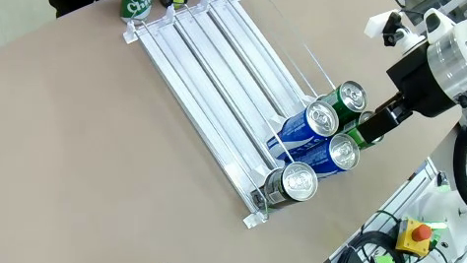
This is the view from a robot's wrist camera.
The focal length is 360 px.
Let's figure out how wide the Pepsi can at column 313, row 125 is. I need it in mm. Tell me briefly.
50 millimeters, roughly.
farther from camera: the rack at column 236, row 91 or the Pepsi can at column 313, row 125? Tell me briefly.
That would be the rack.
